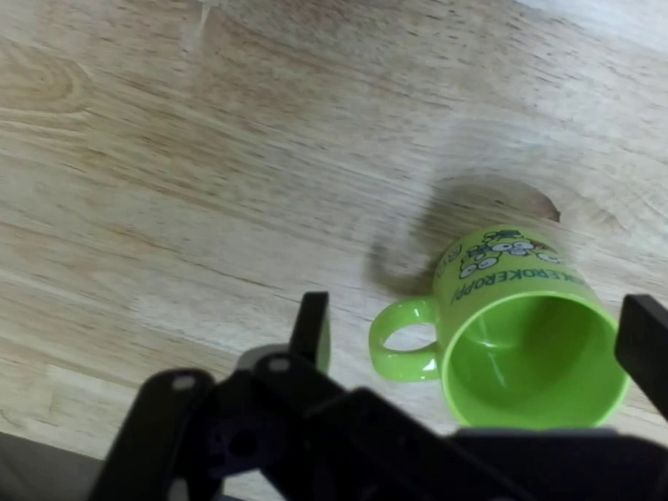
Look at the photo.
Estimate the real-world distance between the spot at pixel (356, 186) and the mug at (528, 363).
Approximately 0.144 m.
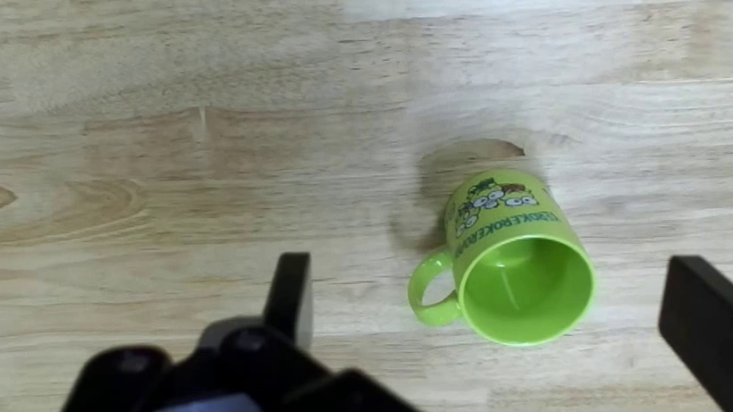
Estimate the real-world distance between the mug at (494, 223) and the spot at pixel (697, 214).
Approximately 0.187 m.
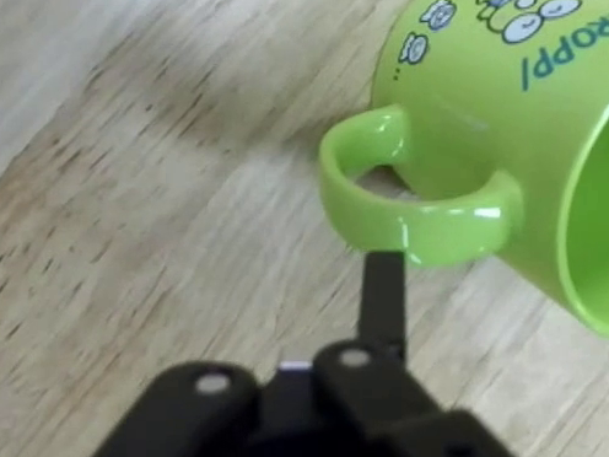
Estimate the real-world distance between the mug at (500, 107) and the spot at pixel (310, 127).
Approximately 0.074 m.
